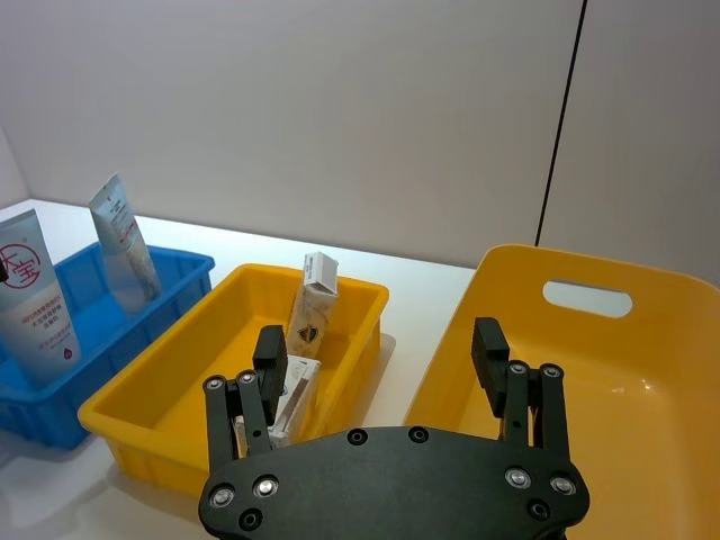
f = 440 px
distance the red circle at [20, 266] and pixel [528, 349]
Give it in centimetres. They're about 48.2cm apart.
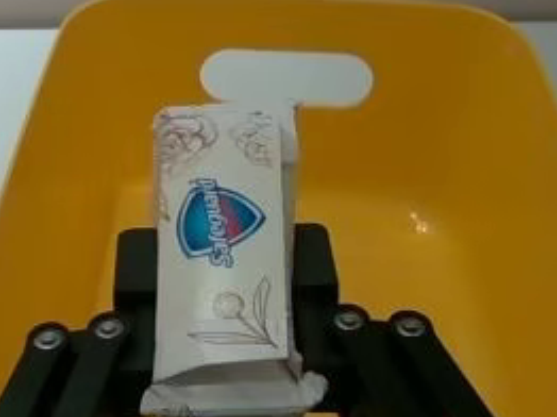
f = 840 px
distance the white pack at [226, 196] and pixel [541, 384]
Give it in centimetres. They're about 23.5cm apart.
